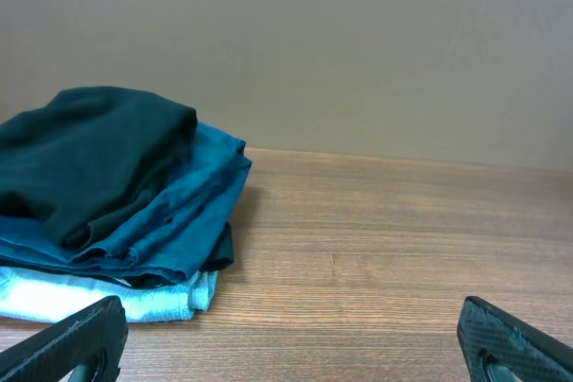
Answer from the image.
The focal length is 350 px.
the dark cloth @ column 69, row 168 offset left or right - left by 19.9 centimetres
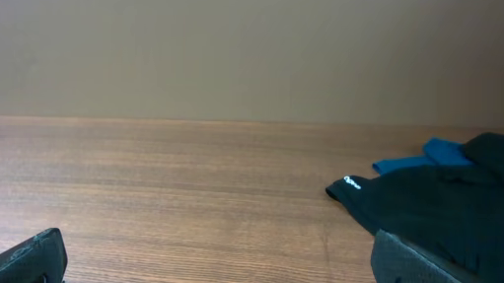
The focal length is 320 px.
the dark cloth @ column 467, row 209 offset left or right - right by 28.5 centimetres
